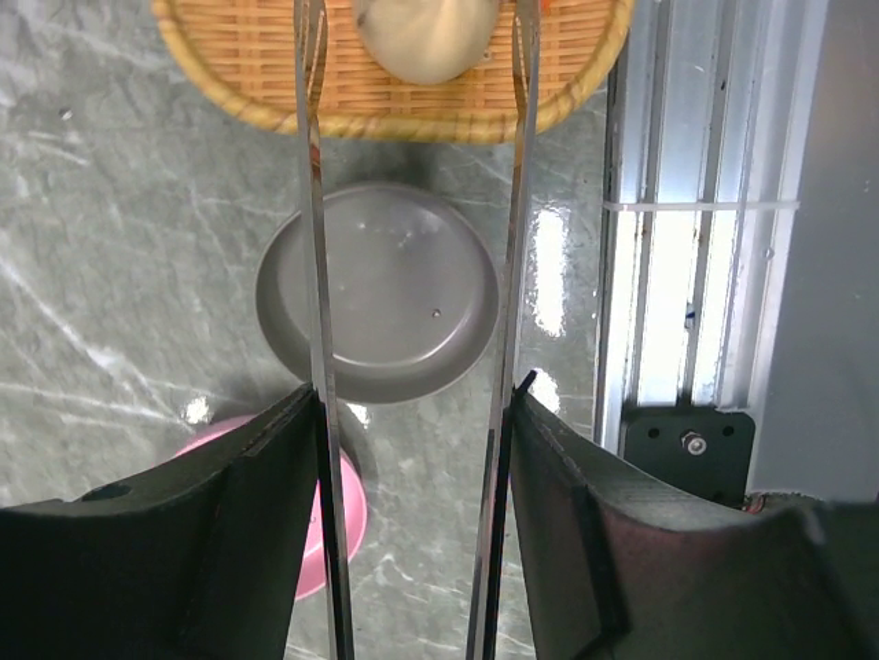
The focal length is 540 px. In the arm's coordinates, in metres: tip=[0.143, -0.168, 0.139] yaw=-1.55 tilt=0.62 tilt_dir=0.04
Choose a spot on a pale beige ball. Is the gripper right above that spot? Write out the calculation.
Pale beige ball: at (427, 30)
Going straight down, the gripper lands at: (431, 303)
Error right in the picture ~ -0.001 m
Error up in the picture ~ 0.115 m
Picture right, in the arm's axes = (cos(yaw), sin(yaw)) = (cos(-1.55), sin(-1.55)) = (0.021, -1.000)
Picture up, in the arm's axes = (-sin(yaw), cos(yaw)) = (1.000, 0.021)
Move = error right * picture right + error up * picture up = -0.001 * (0.021, -1.000) + 0.115 * (1.000, 0.021) = (0.115, 0.003) m
New position = tip + move = (0.143, -0.168) + (0.115, 0.003) = (0.258, -0.165) m
Length of the move = sqrt(0.115**2 + 0.003**2) = 0.115 m
Lined up (within 0.02 m)? 0.115 >= 0.02, so no
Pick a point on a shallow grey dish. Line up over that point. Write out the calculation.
Shallow grey dish: at (378, 297)
Going straight down, the gripper lands at: (431, 303)
Error right in the picture ~ -0.027 m
Error up in the picture ~ 0.003 m
Picture right, in the arm's axes = (cos(yaw), sin(yaw)) = (cos(-1.55), sin(-1.55)) = (0.021, -1.000)
Picture up, in the arm's axes = (-sin(yaw), cos(yaw)) = (1.000, 0.021)
Move = error right * picture right + error up * picture up = -0.027 * (0.021, -1.000) + 0.003 * (1.000, 0.021) = (0.002, 0.027) m
New position = tip + move = (0.143, -0.168) + (0.002, 0.027) = (0.145, -0.141) m
Length of the move = sqrt(0.002**2 + 0.027**2) = 0.027 m
Already lined up (within 0.02 m)? 0.027 >= 0.02, so no
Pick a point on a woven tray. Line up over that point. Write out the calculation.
Woven tray: at (247, 54)
Going straight down, the gripper lands at: (431, 303)
Error right in the picture ~ -0.079 m
Error up in the picture ~ 0.112 m
Picture right, in the arm's axes = (cos(yaw), sin(yaw)) = (cos(-1.55), sin(-1.55)) = (0.021, -1.000)
Picture up, in the arm's axes = (-sin(yaw), cos(yaw)) = (1.000, 0.021)
Move = error right * picture right + error up * picture up = -0.079 * (0.021, -1.000) + 0.112 * (1.000, 0.021) = (0.110, 0.081) m
New position = tip + move = (0.143, -0.168) + (0.110, 0.081) = (0.253, -0.087) m
Length of the move = sqrt(0.110**2 + 0.081**2) = 0.137 m
Already lined up (within 0.02 m)? 0.137 >= 0.02, so no
